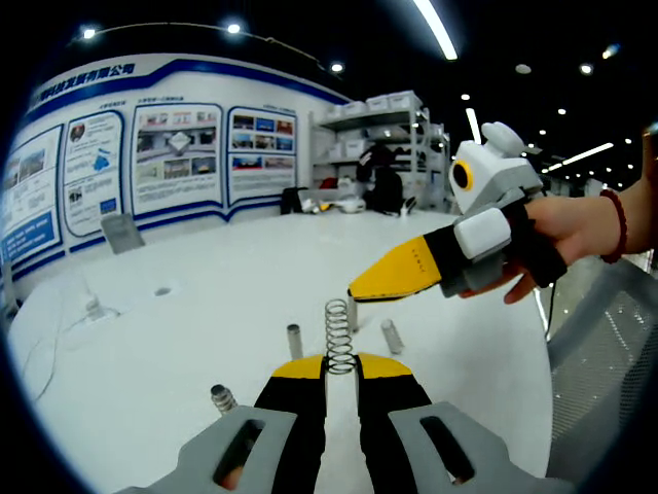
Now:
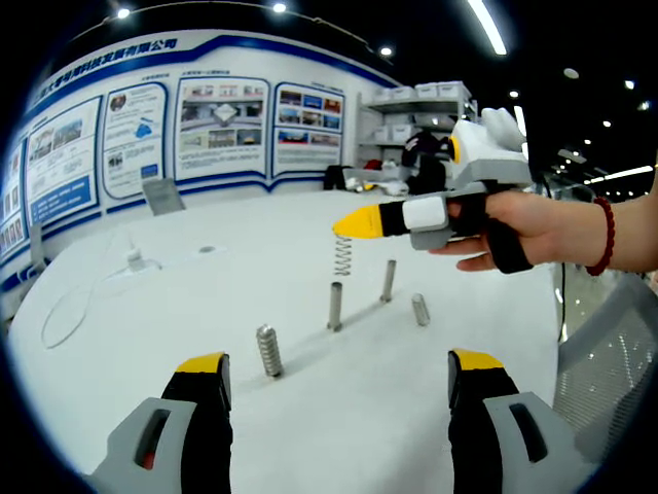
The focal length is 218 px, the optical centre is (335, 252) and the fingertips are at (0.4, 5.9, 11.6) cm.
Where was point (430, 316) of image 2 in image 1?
[403, 342]
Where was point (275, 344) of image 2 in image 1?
[233, 403]
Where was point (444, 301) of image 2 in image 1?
[414, 323]
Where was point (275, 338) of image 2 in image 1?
[231, 397]
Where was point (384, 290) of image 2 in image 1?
[349, 321]
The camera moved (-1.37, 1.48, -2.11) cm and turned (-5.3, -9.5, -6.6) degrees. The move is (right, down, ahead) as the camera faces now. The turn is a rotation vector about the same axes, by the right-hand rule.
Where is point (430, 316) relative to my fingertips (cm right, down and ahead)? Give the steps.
Same point in image 1: (403, 342)
Lens distortion: too large to triangulate
Depth ~ 25.4 cm
Right of the camera ~ 12.3 cm
Down from the camera ~ 8.3 cm
From the fingertips = (right, down, depth) - fingertips = (12.3, 8.3, 25.4) - (0.4, 5.9, 11.6) = (11.9, 2.4, 13.8) cm
Between the fingers? no
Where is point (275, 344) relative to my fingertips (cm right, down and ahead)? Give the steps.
Same point in image 1: (233, 403)
Lens distortion: too large to triangulate
Depth ~ 15.6 cm
Right of the camera ~ -4.7 cm
Down from the camera ~ 7.2 cm
From the fingertips = (right, down, depth) - fingertips = (-4.7, 7.2, 15.6) - (0.4, 5.9, 11.6) = (-5.1, 1.3, 4.0) cm
Between the fingers? no
